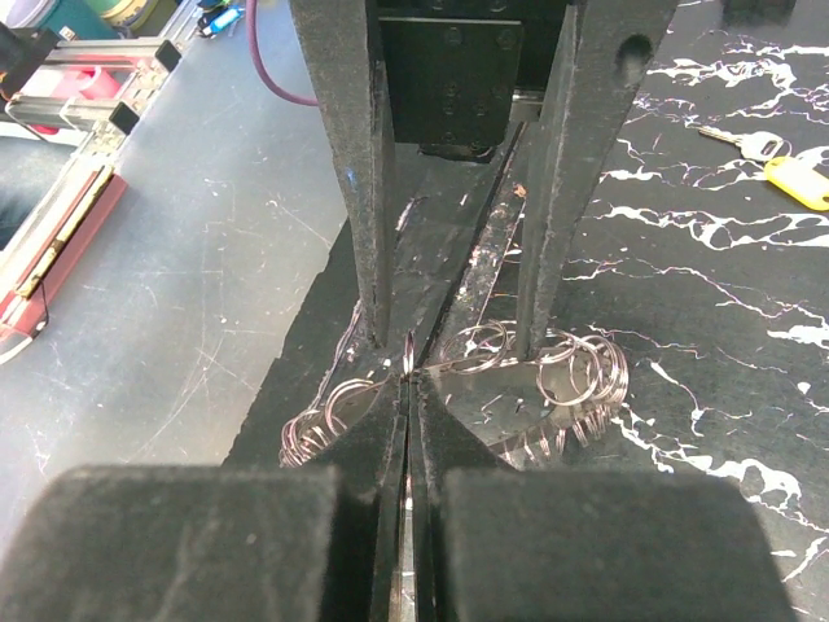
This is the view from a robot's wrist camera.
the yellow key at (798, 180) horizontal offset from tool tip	25.2 cm right
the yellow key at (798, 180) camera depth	32.8 cm
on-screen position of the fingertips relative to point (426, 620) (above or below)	above
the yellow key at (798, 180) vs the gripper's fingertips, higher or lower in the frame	higher
